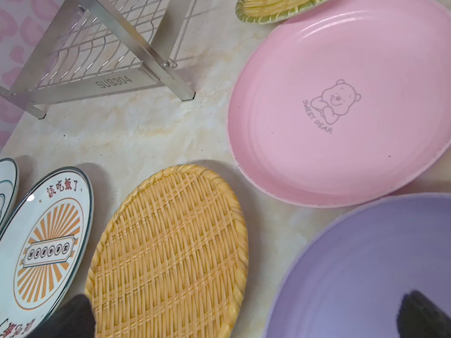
Before approaching the dish rack at (120, 15), the arm must first move 12.3cm to the left and 5.2cm up.
The distance between the lens and the pink plate at (355, 88) is 27.1cm.
The fingertips would come level with the dish rack at (120, 15) after a forward move of 25.3cm.
The remaining forward travel before the fingers are even with the yellow woven plate at (165, 282) is 12.7cm.
